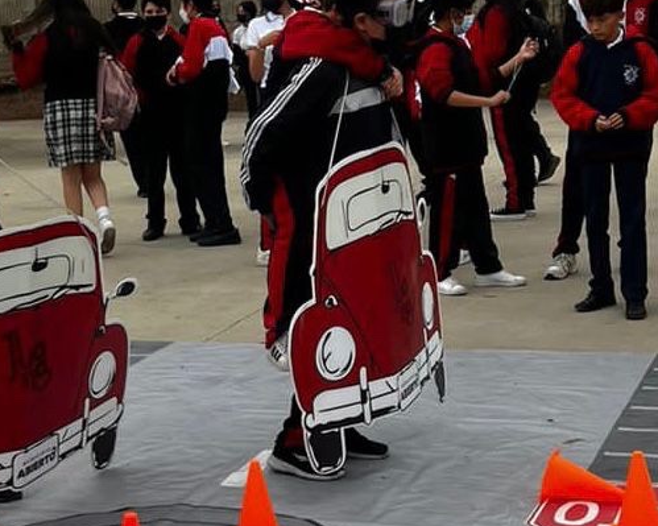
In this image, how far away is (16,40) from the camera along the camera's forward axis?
9.78 m

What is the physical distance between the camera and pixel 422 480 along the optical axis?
5.48 metres

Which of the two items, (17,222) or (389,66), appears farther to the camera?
(17,222)

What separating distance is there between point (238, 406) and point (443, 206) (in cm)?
241

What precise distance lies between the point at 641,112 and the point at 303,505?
134 inches

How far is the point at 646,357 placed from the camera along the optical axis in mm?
7108

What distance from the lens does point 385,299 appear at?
547 cm

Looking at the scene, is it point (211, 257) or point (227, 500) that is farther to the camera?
point (211, 257)

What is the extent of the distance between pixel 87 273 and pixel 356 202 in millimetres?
1037

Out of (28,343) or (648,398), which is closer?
(28,343)

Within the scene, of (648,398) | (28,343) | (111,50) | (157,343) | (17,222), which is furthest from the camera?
(17,222)

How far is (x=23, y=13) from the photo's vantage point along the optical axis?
24.1 m

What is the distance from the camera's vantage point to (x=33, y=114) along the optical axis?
80.2 ft

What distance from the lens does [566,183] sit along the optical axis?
28.8ft

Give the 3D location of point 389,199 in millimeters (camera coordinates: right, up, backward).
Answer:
(228, 239, -5515)

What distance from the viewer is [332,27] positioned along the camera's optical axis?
5388 millimetres

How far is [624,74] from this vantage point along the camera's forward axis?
306 inches

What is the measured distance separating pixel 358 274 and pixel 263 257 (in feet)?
15.0

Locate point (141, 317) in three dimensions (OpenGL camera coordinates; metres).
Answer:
(-1.11, -0.32, -8.60)

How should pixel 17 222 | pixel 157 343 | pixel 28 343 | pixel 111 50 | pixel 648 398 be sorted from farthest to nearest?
pixel 17 222 → pixel 111 50 → pixel 157 343 → pixel 648 398 → pixel 28 343

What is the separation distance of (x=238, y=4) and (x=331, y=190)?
1829 centimetres

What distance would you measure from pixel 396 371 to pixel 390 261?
0.41 m

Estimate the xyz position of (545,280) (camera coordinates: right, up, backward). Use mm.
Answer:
(1323, -106, -8980)
